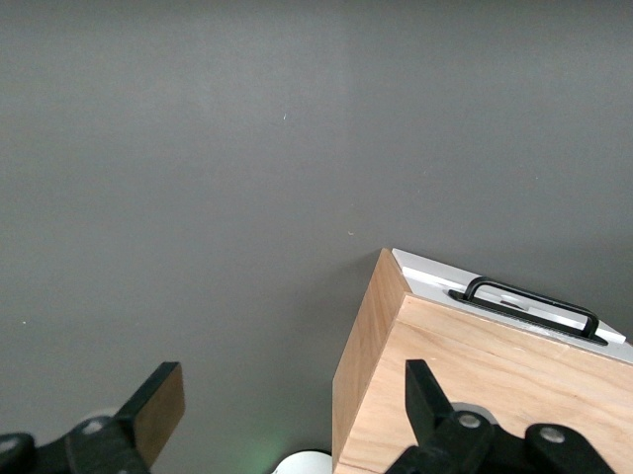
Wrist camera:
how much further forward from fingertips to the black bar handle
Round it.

29 centimetres.

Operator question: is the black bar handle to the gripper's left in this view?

No.

